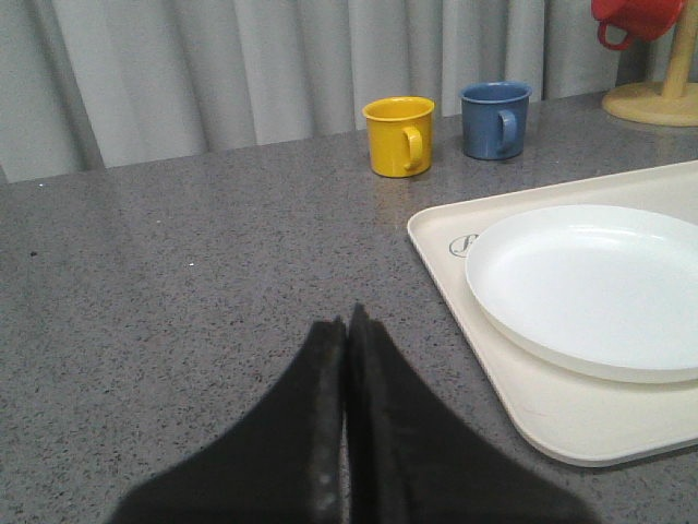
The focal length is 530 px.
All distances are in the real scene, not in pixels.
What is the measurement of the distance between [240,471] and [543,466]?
24.6 cm

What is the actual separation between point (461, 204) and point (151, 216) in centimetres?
32.0

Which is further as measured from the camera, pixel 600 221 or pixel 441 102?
pixel 441 102

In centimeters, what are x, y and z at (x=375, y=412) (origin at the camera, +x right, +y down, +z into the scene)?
(0.4, 2.7, 8.2)

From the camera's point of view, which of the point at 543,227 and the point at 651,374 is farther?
the point at 543,227

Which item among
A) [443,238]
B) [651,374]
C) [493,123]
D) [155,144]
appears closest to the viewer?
[651,374]

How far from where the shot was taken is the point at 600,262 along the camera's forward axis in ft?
1.324

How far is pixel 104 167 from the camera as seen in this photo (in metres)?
0.722

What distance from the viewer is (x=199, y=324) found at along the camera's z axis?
39.1 cm

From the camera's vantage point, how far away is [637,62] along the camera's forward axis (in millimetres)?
776

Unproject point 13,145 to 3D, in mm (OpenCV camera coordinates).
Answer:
(-423, -116, 678)

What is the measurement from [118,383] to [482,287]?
255 mm

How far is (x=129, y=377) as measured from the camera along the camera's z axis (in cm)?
35.2

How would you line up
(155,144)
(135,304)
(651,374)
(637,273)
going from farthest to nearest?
(155,144)
(135,304)
(637,273)
(651,374)

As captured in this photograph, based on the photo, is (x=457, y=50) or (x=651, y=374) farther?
(x=457, y=50)

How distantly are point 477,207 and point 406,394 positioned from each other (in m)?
0.422

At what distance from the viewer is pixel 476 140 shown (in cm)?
60.2

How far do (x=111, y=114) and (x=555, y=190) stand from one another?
21.04 inches

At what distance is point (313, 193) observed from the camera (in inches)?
22.58

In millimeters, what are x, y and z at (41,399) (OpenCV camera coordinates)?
(-196, 102, 343)

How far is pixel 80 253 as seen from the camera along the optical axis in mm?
509

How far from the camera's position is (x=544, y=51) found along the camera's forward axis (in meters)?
0.754

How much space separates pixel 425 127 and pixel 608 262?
0.237 meters
